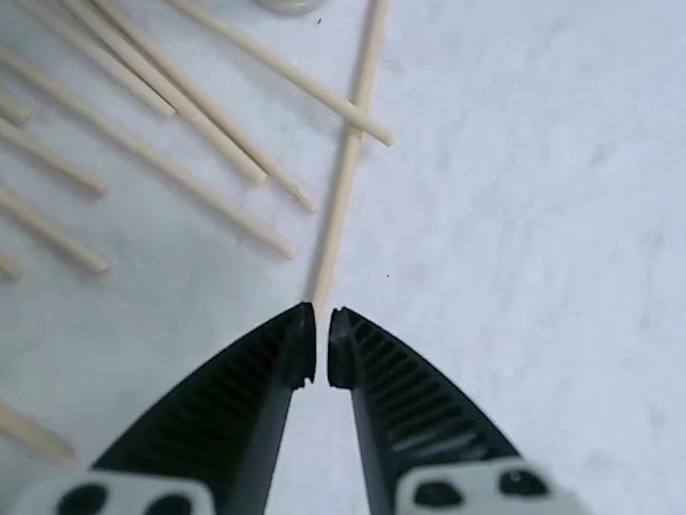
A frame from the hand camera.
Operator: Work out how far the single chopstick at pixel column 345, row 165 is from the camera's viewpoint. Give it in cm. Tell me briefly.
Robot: Roughly 19.2 centimetres.
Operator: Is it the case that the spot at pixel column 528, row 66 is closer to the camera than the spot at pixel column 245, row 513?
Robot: No.
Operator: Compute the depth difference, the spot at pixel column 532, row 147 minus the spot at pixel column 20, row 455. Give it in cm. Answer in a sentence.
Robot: Depth difference is 4.7 centimetres.
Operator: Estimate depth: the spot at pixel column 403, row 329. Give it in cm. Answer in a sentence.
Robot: It's 18.6 centimetres away.
